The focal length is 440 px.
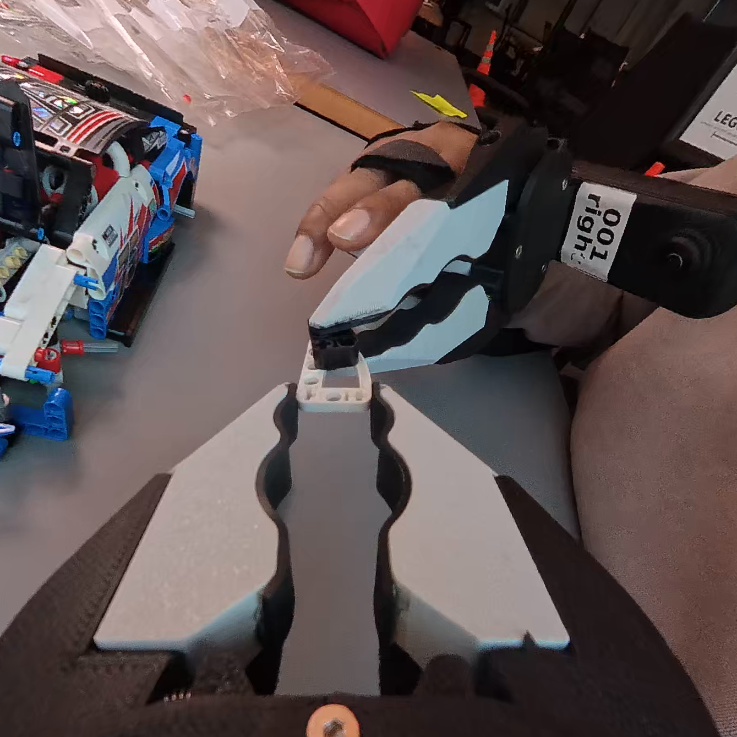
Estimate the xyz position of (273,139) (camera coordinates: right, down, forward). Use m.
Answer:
(-0.107, -0.239, 0.511)

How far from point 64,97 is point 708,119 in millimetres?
800

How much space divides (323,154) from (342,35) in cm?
54.6

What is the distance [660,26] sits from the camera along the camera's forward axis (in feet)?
17.756

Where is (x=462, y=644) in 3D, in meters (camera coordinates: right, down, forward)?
(0.013, 0.040, 0.060)

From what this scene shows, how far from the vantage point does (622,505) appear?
0.809 ft

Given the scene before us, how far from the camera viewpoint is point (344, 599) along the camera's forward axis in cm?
17.3

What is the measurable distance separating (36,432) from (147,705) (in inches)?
6.32

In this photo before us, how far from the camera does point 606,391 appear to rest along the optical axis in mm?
307

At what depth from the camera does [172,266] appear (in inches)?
11.23

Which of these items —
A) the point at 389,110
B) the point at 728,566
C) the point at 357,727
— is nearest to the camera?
the point at 357,727

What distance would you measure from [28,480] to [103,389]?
2.11 inches

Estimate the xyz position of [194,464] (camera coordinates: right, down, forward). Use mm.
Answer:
(-39, 22, 92)

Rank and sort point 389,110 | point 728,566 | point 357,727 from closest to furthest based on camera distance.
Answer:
point 357,727, point 728,566, point 389,110

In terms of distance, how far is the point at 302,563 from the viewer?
0.582ft

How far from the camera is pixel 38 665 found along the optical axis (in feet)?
0.169

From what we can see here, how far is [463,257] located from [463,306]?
24 millimetres

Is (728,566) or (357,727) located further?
(728,566)

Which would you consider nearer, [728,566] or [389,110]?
[728,566]

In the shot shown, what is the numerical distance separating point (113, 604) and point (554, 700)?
0.064 m

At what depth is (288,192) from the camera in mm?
433

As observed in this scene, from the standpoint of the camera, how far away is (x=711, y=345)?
0.259 m
